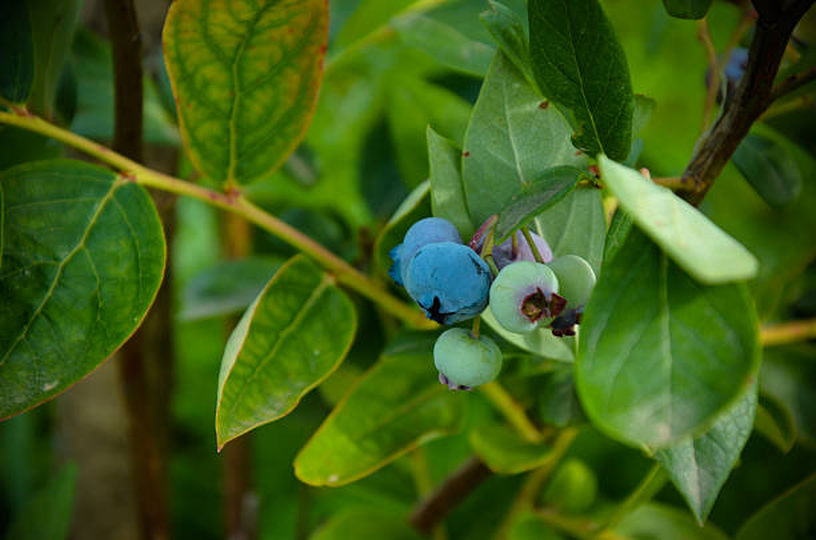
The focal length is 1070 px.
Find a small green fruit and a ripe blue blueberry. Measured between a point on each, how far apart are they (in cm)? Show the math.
Small green fruit: at (466, 359), depth ≈ 17.9 cm
Ripe blue blueberry: at (448, 282), depth ≈ 17.5 cm
Difference across the image ≈ 1.3 cm
Depth difference = 17.9 − 17.5 = 0.4 cm
Distance = √(difference across the image² + depth difference²) = √(1.3² + 0.4²) = 1.4 cm
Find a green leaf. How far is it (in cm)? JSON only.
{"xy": [662, 350], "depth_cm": 15.7}
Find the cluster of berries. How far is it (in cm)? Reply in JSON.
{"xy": [475, 284], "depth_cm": 17.8}
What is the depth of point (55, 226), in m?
0.200
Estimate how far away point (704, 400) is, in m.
0.151
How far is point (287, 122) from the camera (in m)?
0.218
